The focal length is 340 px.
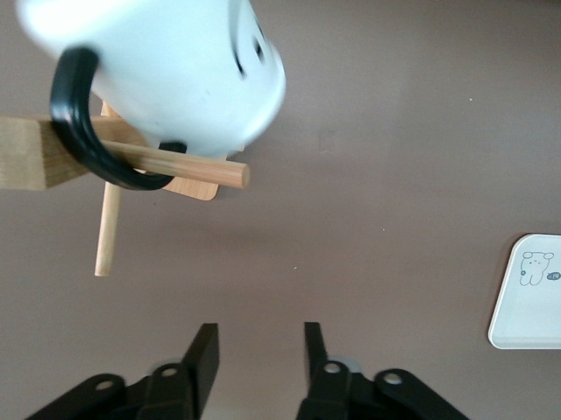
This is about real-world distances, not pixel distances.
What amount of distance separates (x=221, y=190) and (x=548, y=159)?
19.83 inches

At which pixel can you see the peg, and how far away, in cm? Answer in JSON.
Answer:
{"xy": [198, 168], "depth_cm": 13.8}

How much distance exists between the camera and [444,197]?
51.7 cm

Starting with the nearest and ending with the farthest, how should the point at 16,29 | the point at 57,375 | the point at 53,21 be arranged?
the point at 53,21, the point at 16,29, the point at 57,375

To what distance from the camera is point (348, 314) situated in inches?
21.65

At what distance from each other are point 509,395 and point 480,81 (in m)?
0.591

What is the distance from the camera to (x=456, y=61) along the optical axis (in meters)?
0.463

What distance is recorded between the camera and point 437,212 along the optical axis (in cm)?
52.2

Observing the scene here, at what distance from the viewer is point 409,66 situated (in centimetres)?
45.6

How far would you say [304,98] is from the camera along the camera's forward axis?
1.470 ft

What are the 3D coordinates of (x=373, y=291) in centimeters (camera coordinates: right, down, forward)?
(14.5, 12.5, 54.5)

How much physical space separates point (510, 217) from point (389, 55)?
327 mm

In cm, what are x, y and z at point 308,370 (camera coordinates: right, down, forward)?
(1.0, 6.2, 13.4)

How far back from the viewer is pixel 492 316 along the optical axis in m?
0.593

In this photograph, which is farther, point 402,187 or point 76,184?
point 402,187

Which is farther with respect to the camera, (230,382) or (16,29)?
(230,382)

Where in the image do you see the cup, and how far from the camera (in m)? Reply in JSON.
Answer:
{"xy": [188, 74], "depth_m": 0.134}

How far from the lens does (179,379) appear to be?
0.112 m

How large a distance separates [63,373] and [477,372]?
27.68 inches
